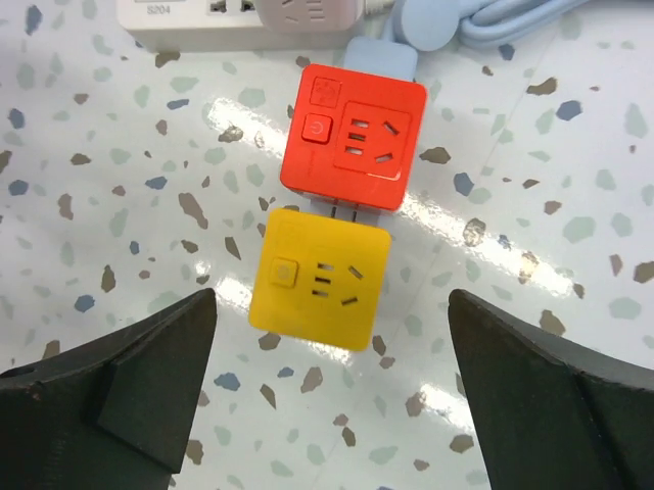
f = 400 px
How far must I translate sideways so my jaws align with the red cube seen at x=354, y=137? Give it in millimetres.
10 millimetres to the right
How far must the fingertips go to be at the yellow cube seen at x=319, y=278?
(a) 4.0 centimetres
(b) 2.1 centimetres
(a)
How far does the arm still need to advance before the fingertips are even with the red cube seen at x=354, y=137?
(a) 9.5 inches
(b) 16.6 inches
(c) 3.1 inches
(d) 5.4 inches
(c)
